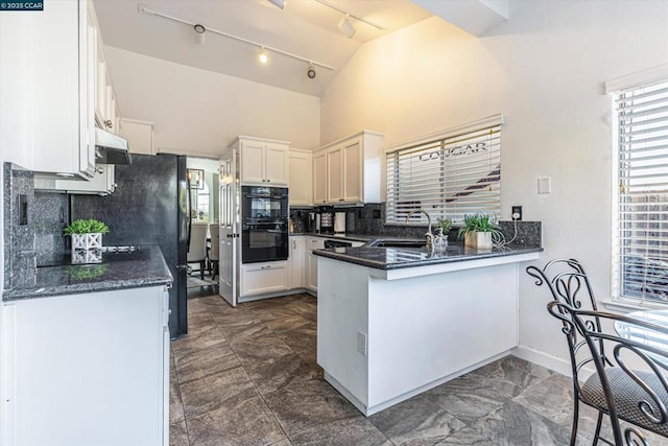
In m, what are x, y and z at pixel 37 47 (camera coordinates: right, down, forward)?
(-1.20, -0.71, 1.25)

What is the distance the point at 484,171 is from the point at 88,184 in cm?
322

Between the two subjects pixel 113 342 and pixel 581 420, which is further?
pixel 581 420

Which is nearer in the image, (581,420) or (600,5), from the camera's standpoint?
(581,420)

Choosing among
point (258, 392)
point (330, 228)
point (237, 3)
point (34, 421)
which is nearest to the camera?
point (34, 421)

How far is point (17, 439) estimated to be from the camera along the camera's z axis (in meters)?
1.12

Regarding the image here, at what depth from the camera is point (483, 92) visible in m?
2.85

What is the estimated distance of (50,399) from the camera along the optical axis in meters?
1.17

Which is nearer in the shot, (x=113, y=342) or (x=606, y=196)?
(x=113, y=342)

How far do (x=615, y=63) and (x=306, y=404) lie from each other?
3001 millimetres

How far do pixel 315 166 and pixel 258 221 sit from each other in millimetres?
1383

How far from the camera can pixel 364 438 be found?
1.65 m

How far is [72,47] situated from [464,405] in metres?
2.75

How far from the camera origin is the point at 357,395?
1.88m

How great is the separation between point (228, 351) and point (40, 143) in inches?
81.9

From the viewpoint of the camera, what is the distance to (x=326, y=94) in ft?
17.5

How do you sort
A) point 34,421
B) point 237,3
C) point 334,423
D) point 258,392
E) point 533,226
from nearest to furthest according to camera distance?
point 34,421
point 334,423
point 258,392
point 533,226
point 237,3

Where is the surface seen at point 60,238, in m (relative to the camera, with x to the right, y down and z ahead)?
(-1.92, 0.11, 2.18)

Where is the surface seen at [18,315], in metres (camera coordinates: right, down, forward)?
(-1.15, 0.34, 1.13)

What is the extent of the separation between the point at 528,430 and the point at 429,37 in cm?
358

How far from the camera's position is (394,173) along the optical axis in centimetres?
396

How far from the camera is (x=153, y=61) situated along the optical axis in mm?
4184

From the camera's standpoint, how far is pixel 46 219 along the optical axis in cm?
192
